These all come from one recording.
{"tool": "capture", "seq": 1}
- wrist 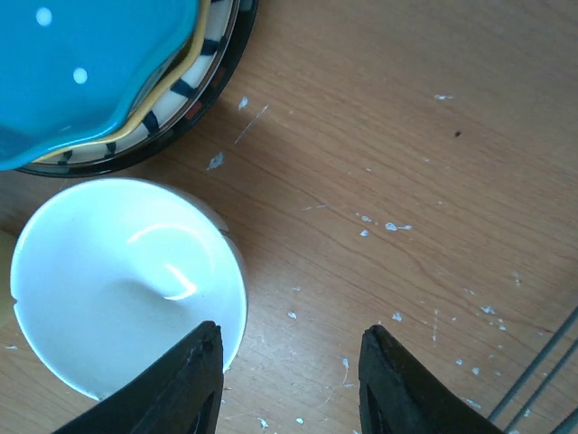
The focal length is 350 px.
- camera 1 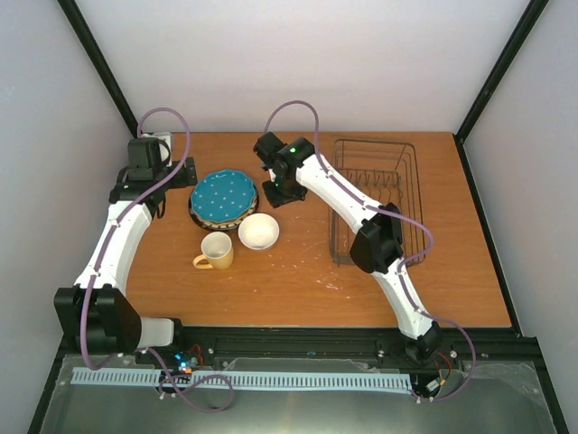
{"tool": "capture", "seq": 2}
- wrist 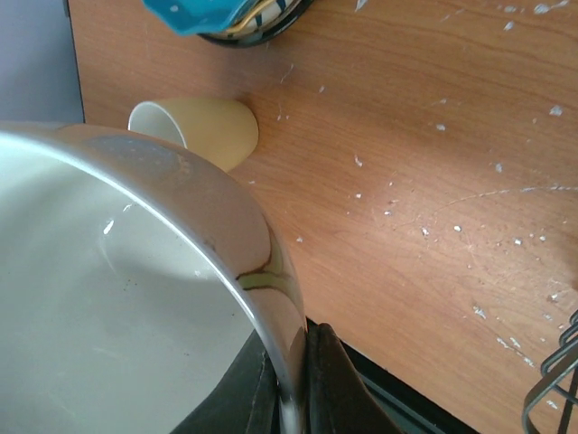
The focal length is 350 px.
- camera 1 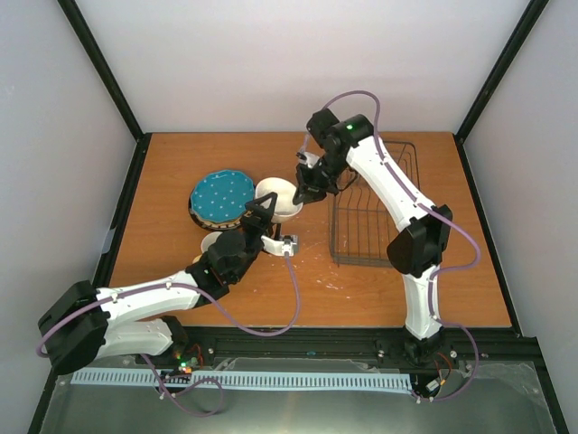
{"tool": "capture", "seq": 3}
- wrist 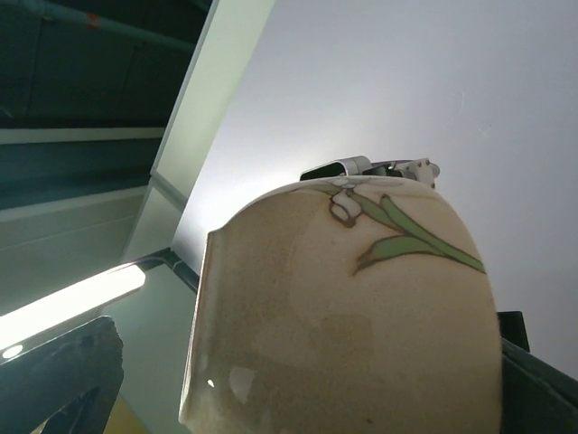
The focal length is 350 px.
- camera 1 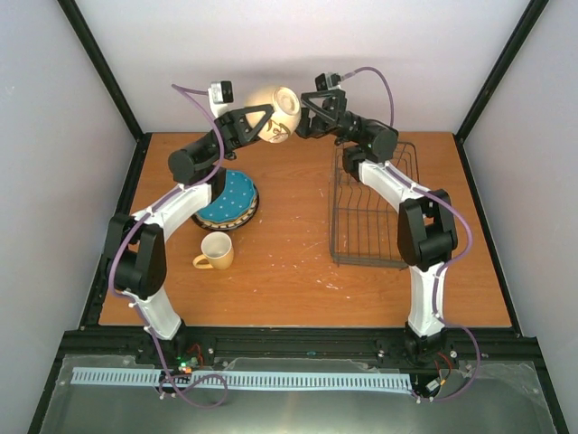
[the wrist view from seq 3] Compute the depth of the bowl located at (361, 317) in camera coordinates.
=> Estimated at 76 mm.
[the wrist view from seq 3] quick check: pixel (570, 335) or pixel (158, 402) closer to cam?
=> Pixel (570, 335) is nearer.
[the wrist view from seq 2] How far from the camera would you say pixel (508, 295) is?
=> Around 273 mm.
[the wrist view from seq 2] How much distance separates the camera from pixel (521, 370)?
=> Looks like 289 mm.
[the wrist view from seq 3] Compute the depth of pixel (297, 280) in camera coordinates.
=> About 82 mm.
